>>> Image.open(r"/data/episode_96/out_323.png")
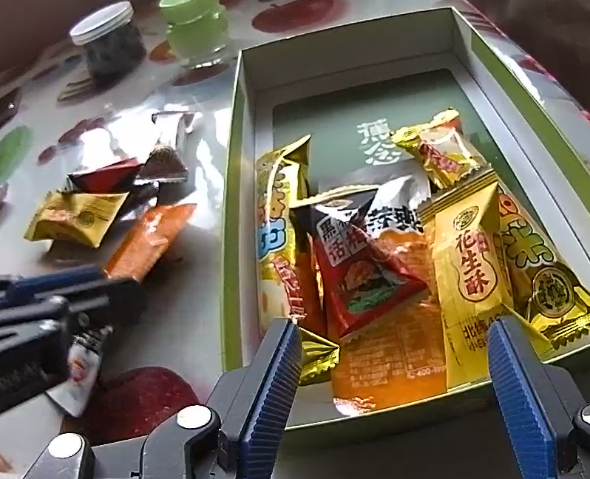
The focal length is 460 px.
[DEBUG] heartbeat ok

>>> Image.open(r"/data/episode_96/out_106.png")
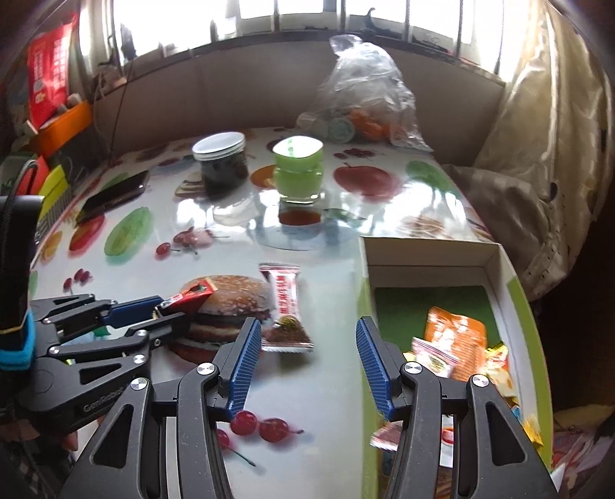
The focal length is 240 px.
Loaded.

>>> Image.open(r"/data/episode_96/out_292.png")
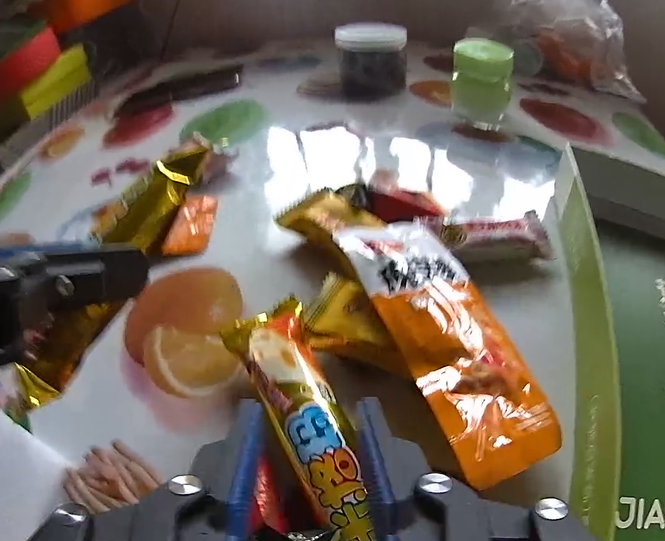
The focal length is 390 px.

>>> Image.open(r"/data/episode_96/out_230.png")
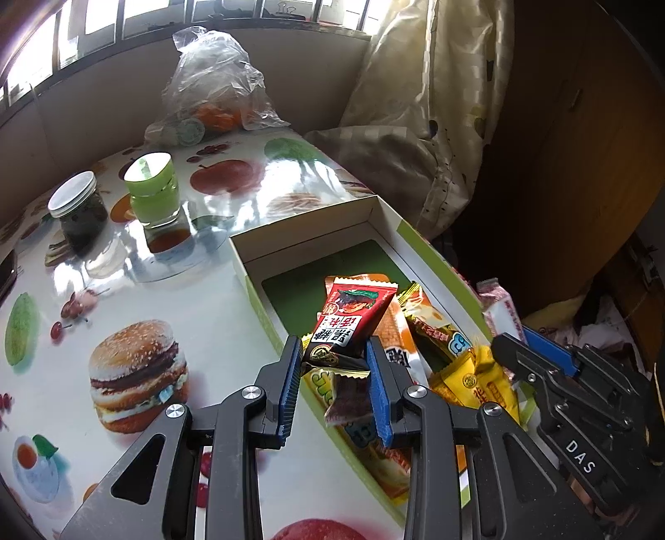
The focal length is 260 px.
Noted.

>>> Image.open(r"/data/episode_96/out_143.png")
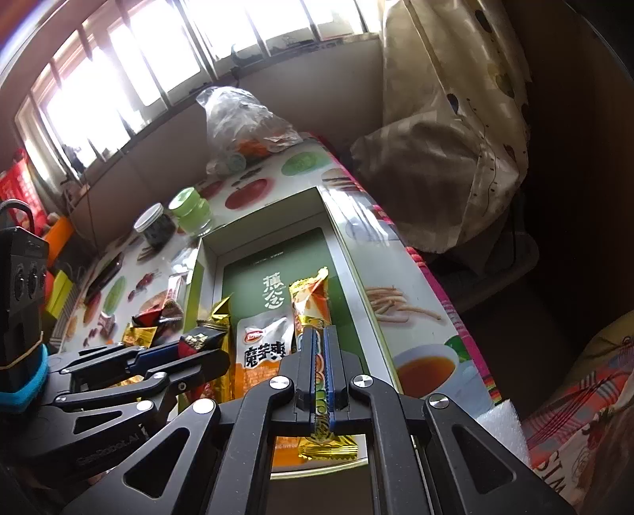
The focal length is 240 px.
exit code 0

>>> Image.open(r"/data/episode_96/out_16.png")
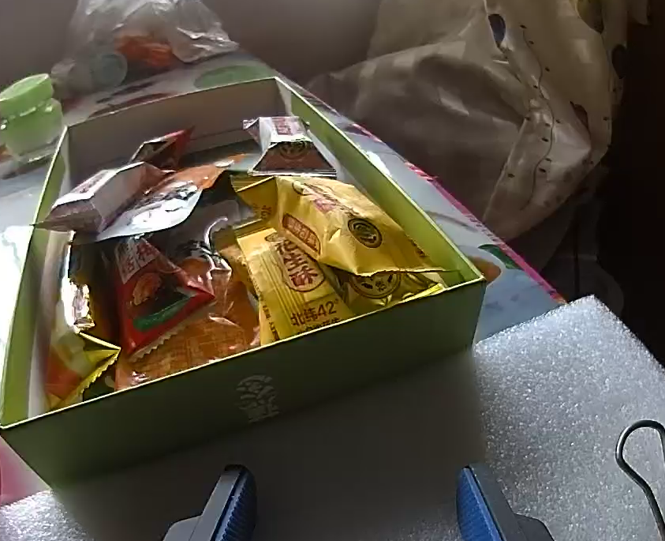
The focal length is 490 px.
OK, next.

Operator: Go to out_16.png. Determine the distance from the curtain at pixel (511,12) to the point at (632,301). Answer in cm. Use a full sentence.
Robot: In the real scene, the curtain at pixel (511,12) and the point at (632,301) are separated by 53.3 cm, point to point.
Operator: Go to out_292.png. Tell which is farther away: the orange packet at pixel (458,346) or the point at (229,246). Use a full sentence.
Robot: Of the two, the orange packet at pixel (458,346) and the point at (229,246), the farther is the point at (229,246).
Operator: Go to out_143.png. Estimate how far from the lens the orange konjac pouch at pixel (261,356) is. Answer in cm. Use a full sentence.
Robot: From where the picture was taken, the orange konjac pouch at pixel (261,356) is about 17.4 cm away.
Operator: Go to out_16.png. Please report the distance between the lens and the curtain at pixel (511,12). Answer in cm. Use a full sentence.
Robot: The z-distance from the camera to the curtain at pixel (511,12) is 50.8 cm.
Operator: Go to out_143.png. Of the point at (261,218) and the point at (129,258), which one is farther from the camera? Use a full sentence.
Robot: Between the point at (129,258) and the point at (261,218), the object deeper in the scene is the point at (129,258).
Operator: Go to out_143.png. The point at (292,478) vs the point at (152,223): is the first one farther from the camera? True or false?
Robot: false
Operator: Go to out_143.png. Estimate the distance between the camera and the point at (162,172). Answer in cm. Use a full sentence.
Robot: From the lens, the point at (162,172) is about 54.0 cm away.
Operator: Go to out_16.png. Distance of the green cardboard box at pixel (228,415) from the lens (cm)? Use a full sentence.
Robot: Looking through the camera, the green cardboard box at pixel (228,415) is about 13.0 cm away.
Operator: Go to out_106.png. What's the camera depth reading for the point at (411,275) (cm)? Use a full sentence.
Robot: The point at (411,275) appears at a camera distance of 19.3 cm.
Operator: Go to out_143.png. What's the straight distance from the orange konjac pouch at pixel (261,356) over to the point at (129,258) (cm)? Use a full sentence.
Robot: The 3D distance between the orange konjac pouch at pixel (261,356) and the point at (129,258) comes to 45.7 cm.
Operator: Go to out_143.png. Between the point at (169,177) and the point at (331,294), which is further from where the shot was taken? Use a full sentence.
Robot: Of the pair the point at (331,294) and the point at (169,177), the one farther out is the point at (169,177).
